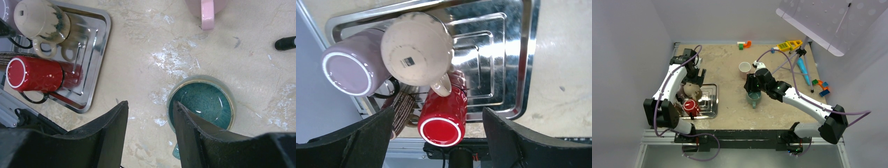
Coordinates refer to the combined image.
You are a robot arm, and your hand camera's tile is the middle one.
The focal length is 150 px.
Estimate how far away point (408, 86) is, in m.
0.32
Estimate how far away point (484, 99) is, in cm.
31.2
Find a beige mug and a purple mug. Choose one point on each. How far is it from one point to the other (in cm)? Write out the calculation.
Beige mug: at (416, 48), depth ≈ 17.2 cm
Purple mug: at (351, 68), depth ≈ 20.1 cm
Offset in the image plane ≈ 9.5 cm
Depth offset = 20.1 − 17.2 = 2.9 cm
Straight-line distance = √(offset in the image plane² + depth offset²) = √(9.5² + 2.9²) = 9.9 cm
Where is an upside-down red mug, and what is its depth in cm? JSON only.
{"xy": [442, 119], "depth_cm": 23.5}
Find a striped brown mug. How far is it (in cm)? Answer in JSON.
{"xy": [402, 108], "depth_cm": 29.5}
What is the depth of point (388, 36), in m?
0.18
